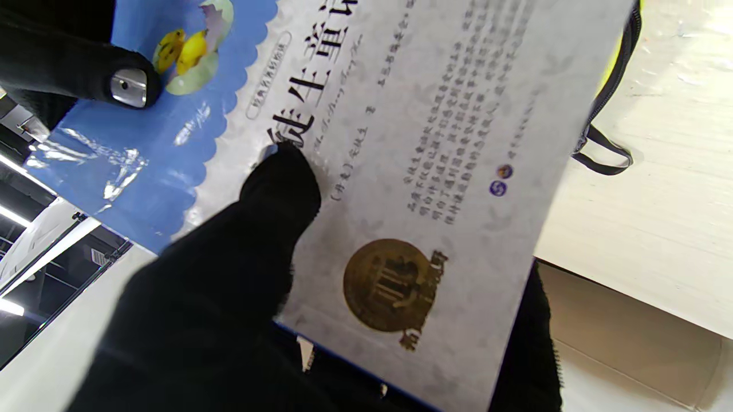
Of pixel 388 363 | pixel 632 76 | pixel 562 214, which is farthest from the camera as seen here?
pixel 562 214

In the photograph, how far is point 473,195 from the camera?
3.52 inches

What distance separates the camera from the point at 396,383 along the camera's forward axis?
0.276 ft

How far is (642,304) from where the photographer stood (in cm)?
40.1

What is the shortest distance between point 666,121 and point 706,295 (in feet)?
0.713

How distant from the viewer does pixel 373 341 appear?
8.8cm

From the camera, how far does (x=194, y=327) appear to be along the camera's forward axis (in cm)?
5.4

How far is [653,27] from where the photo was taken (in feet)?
0.588

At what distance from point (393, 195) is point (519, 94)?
0.149ft

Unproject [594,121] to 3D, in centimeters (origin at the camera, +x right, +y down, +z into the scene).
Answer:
(19.4, -7.3, 24.9)

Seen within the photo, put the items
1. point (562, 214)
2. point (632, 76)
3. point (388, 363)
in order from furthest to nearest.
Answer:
point (562, 214), point (632, 76), point (388, 363)

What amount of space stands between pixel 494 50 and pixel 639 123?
0.708ft

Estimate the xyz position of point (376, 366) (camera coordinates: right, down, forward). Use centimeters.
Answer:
(0.7, 4.2, 8.6)

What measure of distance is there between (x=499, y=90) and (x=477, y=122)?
11 millimetres

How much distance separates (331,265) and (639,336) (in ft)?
1.576

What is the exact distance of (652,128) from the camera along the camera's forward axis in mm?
221

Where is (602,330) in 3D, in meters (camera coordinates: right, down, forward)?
(0.322, 0.152, 0.399)

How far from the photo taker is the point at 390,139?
3.80 inches

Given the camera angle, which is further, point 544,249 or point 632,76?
point 544,249

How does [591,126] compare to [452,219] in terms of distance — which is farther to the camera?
[591,126]

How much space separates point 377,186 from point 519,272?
4.6 cm

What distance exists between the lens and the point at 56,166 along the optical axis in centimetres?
13.3

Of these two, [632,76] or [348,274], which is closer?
[348,274]
